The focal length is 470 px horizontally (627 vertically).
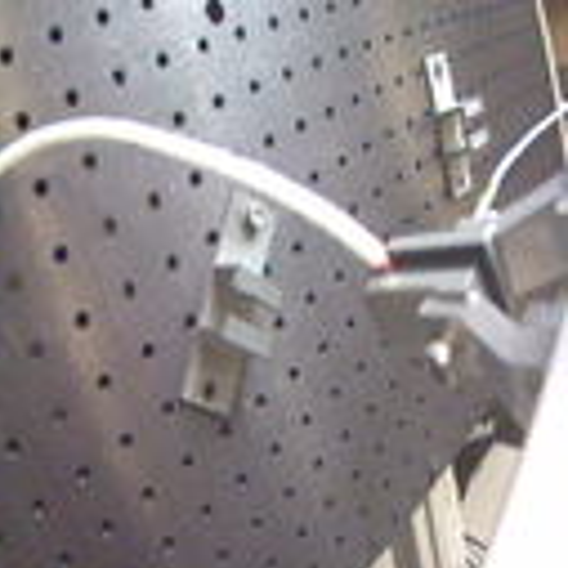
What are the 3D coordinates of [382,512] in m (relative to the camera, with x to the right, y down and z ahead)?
(0.071, 0.124, 0.321)

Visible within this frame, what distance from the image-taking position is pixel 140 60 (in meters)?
0.220

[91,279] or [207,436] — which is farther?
[207,436]

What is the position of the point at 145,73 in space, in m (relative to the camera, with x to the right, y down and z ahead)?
(-0.070, -0.080, 0.221)

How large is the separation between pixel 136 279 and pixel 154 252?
0.045 ft

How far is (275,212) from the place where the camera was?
263 millimetres

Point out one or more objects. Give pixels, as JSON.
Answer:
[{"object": "cable", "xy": [154, 145]}]

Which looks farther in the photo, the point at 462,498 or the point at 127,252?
the point at 462,498

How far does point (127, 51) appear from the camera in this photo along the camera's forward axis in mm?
215

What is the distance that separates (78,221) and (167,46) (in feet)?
0.270

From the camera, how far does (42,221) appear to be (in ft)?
0.638

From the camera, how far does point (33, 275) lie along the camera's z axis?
0.192 m

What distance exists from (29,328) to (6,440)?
0.133 feet

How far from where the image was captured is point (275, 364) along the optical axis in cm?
26.8

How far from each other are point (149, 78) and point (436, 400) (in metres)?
0.272

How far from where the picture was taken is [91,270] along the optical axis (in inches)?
8.21

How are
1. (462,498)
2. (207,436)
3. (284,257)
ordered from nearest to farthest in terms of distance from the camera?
(207,436), (284,257), (462,498)

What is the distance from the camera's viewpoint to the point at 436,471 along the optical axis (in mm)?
366
